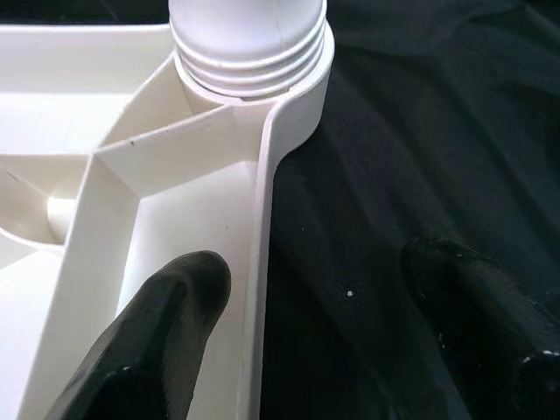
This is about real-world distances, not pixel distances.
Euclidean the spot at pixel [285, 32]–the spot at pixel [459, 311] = 82 mm
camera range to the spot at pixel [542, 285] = 115 mm
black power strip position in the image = not in frame
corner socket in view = yes
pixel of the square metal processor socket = not in view
